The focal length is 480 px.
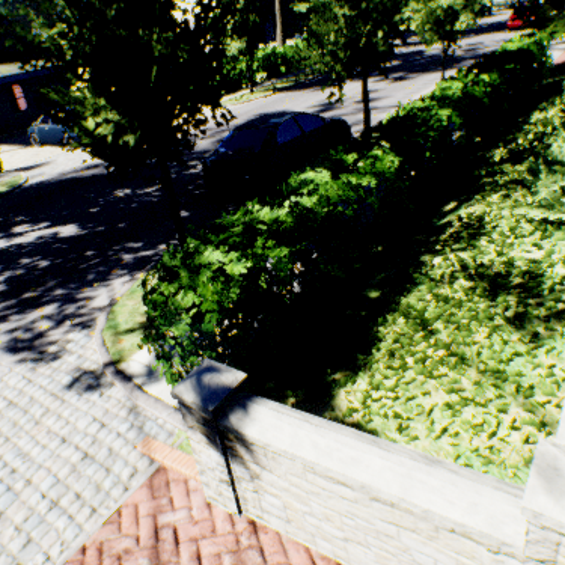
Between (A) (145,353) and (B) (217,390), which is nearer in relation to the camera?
(B) (217,390)

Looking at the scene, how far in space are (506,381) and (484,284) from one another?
5.23 ft

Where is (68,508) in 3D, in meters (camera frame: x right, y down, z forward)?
(-2.11, 2.19, 4.83)

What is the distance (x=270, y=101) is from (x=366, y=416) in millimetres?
21131

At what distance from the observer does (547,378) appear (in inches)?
188

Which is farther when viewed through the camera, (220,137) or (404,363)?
(220,137)

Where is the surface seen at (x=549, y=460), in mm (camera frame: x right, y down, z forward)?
(1304, 859, 2550)

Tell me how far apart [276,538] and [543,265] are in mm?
4249

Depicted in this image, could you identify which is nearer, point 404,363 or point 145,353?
point 404,363

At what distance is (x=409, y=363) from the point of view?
5.42m

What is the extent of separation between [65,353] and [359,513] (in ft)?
17.3

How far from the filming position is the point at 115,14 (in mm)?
6672

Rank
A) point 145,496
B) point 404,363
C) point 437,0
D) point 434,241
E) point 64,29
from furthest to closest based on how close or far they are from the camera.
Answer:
point 437,0 > point 434,241 > point 64,29 > point 404,363 > point 145,496

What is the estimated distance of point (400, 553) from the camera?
10.8ft

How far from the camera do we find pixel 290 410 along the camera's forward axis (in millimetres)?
3716

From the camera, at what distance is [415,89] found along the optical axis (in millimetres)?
20811

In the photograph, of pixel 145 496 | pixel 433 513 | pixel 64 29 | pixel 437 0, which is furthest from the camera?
pixel 437 0

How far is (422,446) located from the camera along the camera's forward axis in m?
4.51

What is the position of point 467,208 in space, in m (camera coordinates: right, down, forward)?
(3.12, -1.29, 8.30)

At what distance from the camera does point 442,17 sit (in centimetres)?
1790

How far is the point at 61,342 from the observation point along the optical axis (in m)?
7.32

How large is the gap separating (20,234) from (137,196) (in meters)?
3.14

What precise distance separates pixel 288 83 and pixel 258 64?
3957mm
